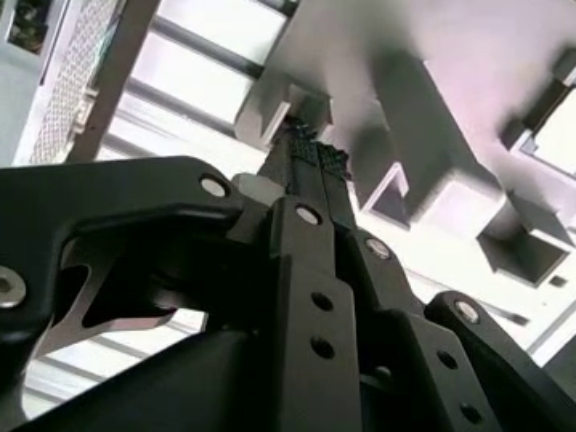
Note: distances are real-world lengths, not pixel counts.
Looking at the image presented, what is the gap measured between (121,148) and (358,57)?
15.2 centimetres

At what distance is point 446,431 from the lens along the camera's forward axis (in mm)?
79

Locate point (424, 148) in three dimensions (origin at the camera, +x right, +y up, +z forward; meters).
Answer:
(0.057, 0.028, 0.269)

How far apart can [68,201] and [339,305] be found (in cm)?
4.2

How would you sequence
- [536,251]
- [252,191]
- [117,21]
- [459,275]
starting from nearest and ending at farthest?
1. [252,191]
2. [117,21]
3. [536,251]
4. [459,275]

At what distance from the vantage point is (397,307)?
0.361 feet

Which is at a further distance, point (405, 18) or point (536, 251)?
point (536, 251)

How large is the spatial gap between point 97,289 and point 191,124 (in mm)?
288

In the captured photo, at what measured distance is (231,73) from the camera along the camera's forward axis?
1.183 feet

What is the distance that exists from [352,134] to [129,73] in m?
0.133

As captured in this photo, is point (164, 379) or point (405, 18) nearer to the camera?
point (164, 379)

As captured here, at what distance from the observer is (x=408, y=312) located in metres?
0.111

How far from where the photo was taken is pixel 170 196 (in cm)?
10.5

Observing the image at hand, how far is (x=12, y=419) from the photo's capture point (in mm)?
71

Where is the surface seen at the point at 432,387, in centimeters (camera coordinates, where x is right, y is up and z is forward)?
(1.9, -2.3, 8.6)

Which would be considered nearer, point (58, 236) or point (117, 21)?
point (58, 236)

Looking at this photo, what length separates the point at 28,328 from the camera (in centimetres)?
6.9

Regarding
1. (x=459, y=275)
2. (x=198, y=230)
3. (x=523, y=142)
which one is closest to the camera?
(x=198, y=230)

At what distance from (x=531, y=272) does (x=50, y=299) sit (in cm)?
36.8

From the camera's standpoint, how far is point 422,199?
0.242 metres

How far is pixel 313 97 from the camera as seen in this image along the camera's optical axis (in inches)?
13.89

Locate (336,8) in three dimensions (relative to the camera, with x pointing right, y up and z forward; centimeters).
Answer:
(2.5, 11.0, 33.8)
